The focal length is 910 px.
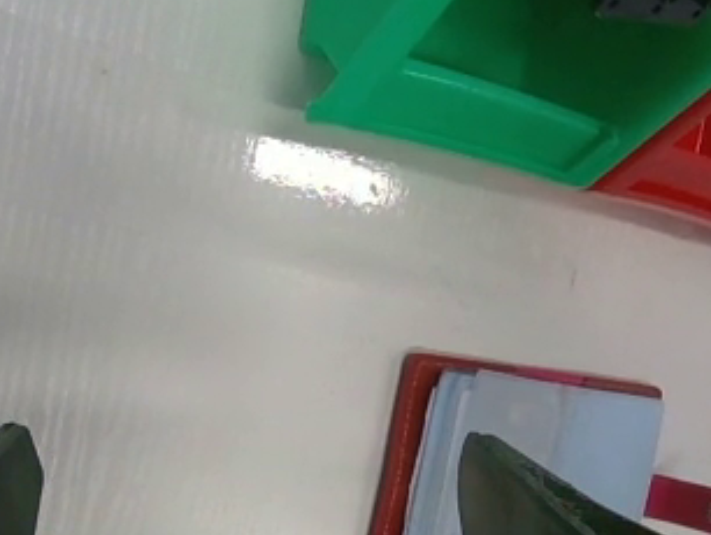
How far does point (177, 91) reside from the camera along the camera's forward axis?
10.34 inches

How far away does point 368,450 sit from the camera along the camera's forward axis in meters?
0.323

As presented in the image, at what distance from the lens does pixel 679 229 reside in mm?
427

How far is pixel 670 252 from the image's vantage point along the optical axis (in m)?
0.424

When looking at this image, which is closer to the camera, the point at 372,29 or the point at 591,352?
the point at 372,29

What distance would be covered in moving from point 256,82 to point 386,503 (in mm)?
154

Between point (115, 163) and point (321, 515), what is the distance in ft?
0.465

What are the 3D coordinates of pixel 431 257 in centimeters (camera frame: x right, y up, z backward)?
(2.6, 0.3, -33.2)

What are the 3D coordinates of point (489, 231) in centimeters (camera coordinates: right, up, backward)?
(4.9, 1.3, -34.9)

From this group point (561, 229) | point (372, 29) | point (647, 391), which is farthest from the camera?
point (647, 391)

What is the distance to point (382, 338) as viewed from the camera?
0.322 meters

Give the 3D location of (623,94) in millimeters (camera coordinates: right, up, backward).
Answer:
(87, 56, -312)

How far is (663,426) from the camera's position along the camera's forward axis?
43.8 centimetres

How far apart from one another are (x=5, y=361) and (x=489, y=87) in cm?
16.1

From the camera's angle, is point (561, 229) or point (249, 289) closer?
point (249, 289)

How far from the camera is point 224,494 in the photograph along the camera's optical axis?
0.942 feet

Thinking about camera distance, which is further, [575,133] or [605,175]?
[605,175]

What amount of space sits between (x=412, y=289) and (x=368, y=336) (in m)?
0.025

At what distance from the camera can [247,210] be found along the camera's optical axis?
0.282 metres

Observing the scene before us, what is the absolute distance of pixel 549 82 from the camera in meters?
0.334

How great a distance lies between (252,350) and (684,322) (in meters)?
0.238

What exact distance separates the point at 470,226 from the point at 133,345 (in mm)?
139

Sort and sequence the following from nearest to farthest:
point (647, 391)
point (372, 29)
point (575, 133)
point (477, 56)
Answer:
point (372, 29), point (575, 133), point (477, 56), point (647, 391)
